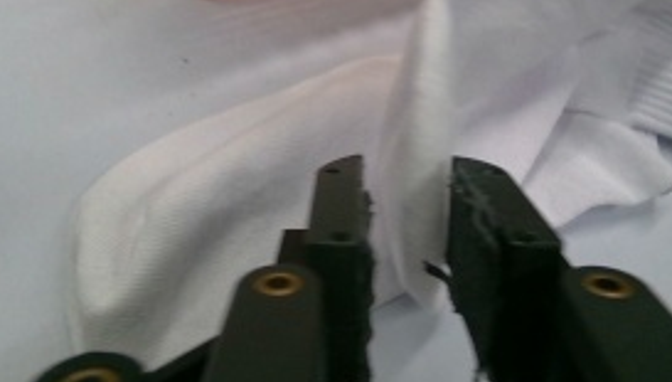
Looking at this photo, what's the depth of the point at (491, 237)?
It's about 8.1 cm away.
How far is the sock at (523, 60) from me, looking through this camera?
The depth is 16.0 cm.
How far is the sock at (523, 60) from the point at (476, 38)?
My estimate is 2.6 cm.
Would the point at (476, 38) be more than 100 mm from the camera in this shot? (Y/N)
Y
